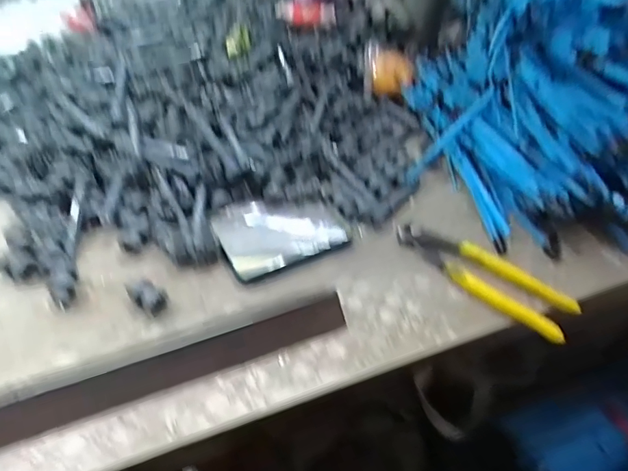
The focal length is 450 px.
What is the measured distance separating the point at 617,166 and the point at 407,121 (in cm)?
23.4

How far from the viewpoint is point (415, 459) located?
844 mm

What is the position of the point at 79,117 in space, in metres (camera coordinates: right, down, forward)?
(-0.261, -0.131, 0.478)

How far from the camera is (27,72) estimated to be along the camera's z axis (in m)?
0.543

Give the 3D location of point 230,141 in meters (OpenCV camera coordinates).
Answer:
(-0.091, -0.102, 0.481)

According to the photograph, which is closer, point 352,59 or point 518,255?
point 518,255

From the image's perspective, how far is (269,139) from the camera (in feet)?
1.633

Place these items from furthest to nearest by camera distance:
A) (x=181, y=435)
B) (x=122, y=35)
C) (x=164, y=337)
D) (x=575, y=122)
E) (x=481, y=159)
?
(x=122, y=35) → (x=481, y=159) → (x=575, y=122) → (x=164, y=337) → (x=181, y=435)

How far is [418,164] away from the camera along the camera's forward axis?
536 mm

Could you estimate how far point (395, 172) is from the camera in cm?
51.7

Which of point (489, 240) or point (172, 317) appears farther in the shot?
point (489, 240)

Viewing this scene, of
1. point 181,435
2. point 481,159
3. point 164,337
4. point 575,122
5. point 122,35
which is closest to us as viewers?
point 181,435

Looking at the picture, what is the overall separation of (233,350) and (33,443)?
161 millimetres

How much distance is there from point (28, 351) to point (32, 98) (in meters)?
0.328

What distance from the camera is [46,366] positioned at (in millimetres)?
345

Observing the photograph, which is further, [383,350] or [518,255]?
[518,255]

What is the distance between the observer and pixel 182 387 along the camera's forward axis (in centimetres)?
35.1

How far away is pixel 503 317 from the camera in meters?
0.410

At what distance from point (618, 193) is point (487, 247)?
0.127 meters

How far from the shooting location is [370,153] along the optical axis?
1.748 feet

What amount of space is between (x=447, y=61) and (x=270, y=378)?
482mm

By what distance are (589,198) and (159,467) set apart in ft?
2.790

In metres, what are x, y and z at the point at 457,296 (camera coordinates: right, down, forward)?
(0.131, 0.056, 0.426)
